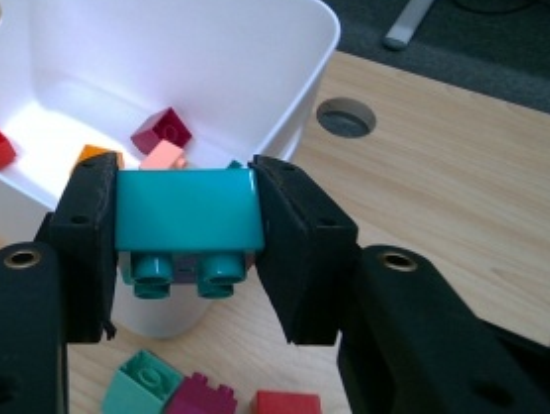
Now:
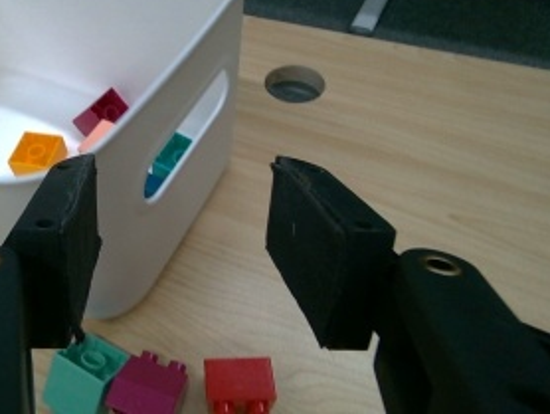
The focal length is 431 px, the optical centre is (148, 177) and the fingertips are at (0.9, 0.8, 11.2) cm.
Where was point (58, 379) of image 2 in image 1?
[117, 392]
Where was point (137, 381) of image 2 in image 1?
[189, 402]
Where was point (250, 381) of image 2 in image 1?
[299, 413]
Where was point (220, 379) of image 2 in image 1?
[271, 410]
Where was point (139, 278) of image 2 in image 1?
[194, 302]
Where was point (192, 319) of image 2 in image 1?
[240, 345]
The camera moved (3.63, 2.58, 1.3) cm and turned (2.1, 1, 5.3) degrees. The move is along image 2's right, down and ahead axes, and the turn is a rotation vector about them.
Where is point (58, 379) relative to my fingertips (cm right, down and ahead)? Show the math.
Same point in image 1: (117, 392)
Lens distortion: small
With the camera's turn undone = (117, 392) rotated by (-2.1, -1, -5.3) degrees = (130, 415)
Parallax in x = 130 - 58 = 72 px
Pixels from centre = 130 - 148 = -18 px
Depth = (focal length · move right - pixels from centre · move ahead) / parallax = (431 · 3.63 - (-18) · 1.3) / 72 = (1564.53 - (-23.4)) / 72 = 1587.93 / 72 = 22.1 cm
Right of the camera = (x - centre x) · depth / focal length = (58 - 148) · 22.1 / 431 = -4.6 cm
Down from the camera = (y - centre y) · depth / focal length = (379 - 177) · 22.1 / 431 = 10.4 cm
Offset = (right, down, depth) - fingertips = (-4.6, 10.4, 22.1) - (0.9, 0.8, 11.2) = (-5.5, 9.6, 10.9) cm
Would closing now pinch that exact spot? no
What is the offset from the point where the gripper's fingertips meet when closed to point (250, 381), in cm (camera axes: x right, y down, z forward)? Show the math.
Same point in image 1: (299, 413)
Lens distortion: small
With the camera's turn undone = (299, 413) rotated by (-2.1, -1, -5.3) degrees = (316, 417)
Parallax in x = 316 - 250 = 66 px
Pixels from centre = 316 - 148 = 168 px
Depth = (focal length · move right - pixels from centre · move ahead) / parallax = (431 · 3.63 - 168 · 1.3) / 66 = (1564.53 - 218.4) / 66 = 1346.13 / 66 = 20.4 cm
Right of the camera = (x - centre x) · depth / focal length = (250 - 148) · 20.4 / 431 = 4.8 cm
Down from the camera = (y - centre y) · depth / focal length = (381 - 177) · 20.4 / 431 = 9.7 cm
Offset = (right, down, depth) - fingertips = (4.8, 9.7, 20.4) - (0.9, 0.8, 11.2) = (3.9, 8.9, 9.2) cm
Would closing now pinch that exact spot? no
